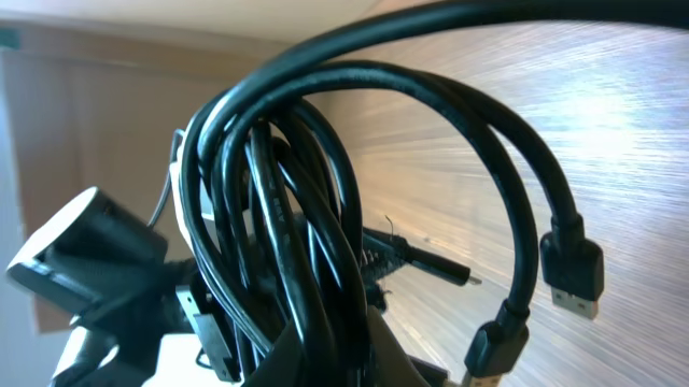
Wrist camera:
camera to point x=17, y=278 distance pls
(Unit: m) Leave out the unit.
0.214
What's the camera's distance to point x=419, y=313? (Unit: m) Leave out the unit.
0.499
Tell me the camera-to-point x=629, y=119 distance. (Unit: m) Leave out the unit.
0.235
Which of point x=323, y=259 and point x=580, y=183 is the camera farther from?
point x=580, y=183
